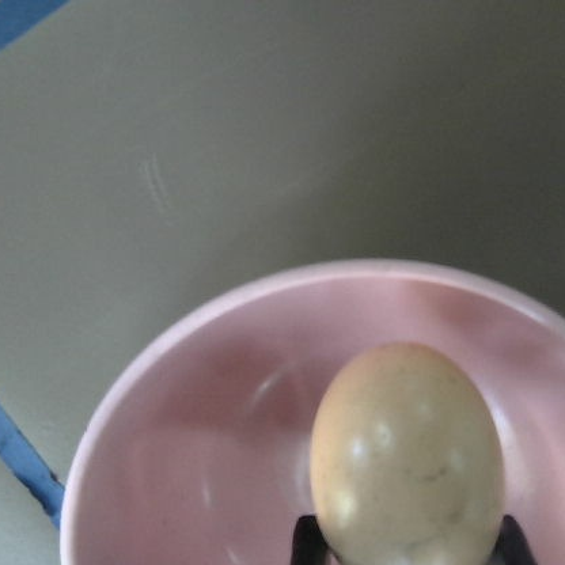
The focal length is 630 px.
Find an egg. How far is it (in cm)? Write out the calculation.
Location: (405, 448)
Opposite edges: (311, 476), (503, 476)
Span in pixels = 503 - 311 = 192 px
True span ≈ 4.2 cm
Depth = focal length × true span / span in pixels = 630 × 4.2 / 192 = 13.8 cm
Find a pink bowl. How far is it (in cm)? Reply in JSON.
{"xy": [188, 492], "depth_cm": 16.7}
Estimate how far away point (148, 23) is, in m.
0.16
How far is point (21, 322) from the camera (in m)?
0.18
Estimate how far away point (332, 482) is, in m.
0.14
